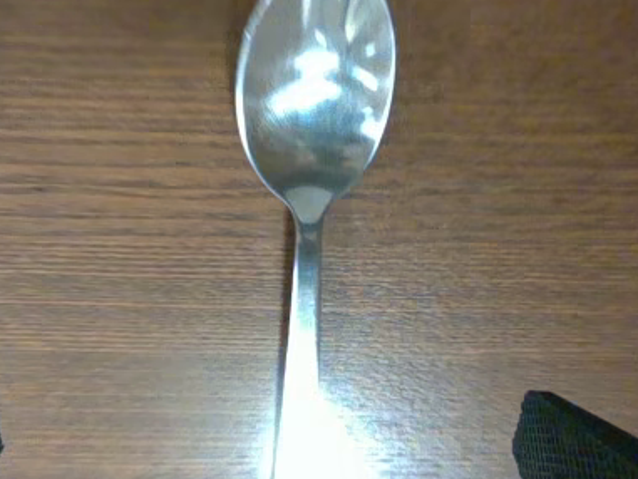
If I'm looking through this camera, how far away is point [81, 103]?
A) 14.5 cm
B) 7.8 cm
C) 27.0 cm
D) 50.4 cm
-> A
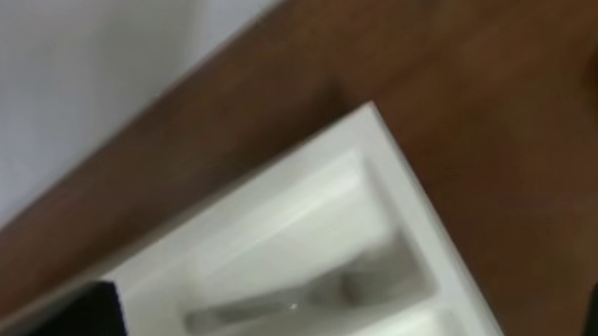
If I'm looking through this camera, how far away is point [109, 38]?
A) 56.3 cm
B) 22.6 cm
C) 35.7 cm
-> C
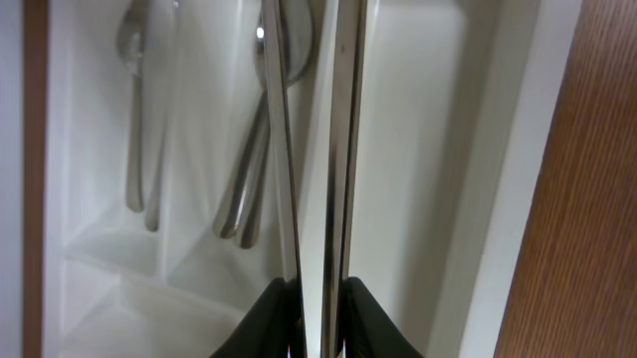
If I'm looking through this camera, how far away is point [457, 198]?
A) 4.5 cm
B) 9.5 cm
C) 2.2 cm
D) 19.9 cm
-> D
